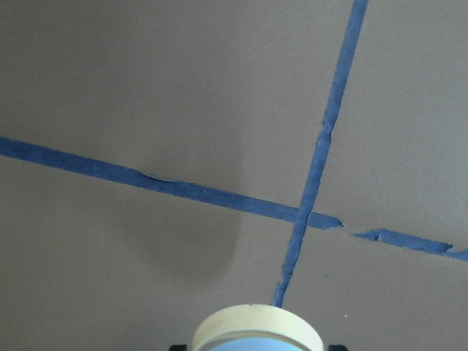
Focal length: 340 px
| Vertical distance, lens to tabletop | 21.4 cm. |
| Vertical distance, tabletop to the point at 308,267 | 0.0 cm. |
